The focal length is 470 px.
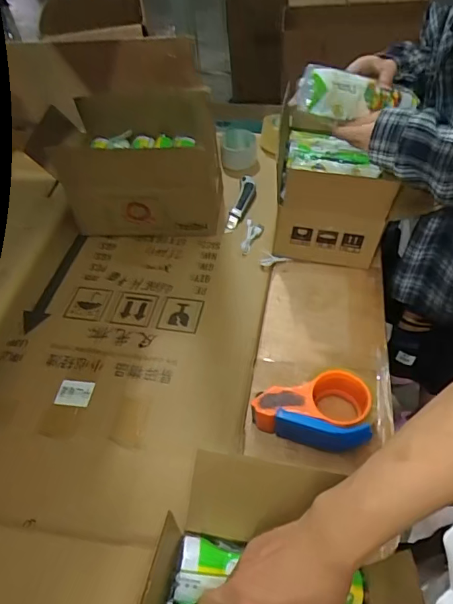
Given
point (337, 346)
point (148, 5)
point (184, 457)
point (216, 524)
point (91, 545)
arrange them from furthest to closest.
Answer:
point (148, 5), point (337, 346), point (184, 457), point (91, 545), point (216, 524)

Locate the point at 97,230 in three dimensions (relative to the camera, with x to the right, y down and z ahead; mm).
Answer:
(-252, -139, 905)

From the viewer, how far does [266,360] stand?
728mm

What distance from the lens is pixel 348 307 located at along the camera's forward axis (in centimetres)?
78.2

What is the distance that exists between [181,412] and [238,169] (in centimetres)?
60.0

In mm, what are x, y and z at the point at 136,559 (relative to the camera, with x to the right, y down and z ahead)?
(-104, 295, 534)

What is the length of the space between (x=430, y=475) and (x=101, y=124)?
0.86 metres

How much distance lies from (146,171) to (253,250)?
236 mm

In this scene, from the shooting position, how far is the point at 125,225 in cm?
89.3

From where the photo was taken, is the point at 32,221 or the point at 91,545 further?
the point at 32,221

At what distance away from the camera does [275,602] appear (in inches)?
13.21

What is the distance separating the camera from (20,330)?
2.528ft

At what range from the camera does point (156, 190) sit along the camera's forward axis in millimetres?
827

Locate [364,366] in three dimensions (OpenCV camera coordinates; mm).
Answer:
(213, 99, 718)

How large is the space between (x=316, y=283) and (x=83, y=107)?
0.57 meters

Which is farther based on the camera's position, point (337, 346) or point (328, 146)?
point (328, 146)

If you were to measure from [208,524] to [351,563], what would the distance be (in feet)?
0.52

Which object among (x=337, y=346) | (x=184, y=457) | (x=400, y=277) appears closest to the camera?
(x=184, y=457)

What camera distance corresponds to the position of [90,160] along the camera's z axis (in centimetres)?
77.9

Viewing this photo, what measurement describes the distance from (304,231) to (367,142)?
185mm

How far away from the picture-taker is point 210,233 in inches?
35.02

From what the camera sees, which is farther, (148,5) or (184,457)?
(148,5)

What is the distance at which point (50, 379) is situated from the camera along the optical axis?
0.71 m
